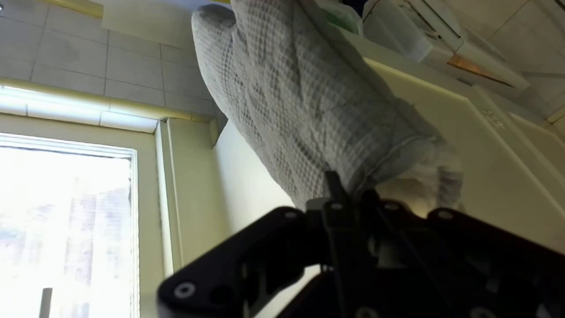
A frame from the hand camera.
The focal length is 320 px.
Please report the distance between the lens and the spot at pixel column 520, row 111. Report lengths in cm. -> 80.3 cm from the camera.
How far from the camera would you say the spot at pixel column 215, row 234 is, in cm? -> Estimated at 54.2 cm.
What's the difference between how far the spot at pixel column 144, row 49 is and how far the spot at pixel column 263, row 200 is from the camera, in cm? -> The spot at pixel column 144, row 49 is farther by 25.2 cm.
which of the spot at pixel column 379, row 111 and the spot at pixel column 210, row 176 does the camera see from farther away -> The spot at pixel column 210, row 176 is deeper.
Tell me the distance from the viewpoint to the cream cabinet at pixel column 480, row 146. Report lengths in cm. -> Approximately 53.3 cm.
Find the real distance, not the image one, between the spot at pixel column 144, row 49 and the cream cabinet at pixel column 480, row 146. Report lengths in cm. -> My estimate is 69.9 cm.
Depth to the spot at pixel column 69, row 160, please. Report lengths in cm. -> 57.5 cm.
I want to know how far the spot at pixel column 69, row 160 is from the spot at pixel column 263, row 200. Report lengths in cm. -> The distance is about 37.2 cm.
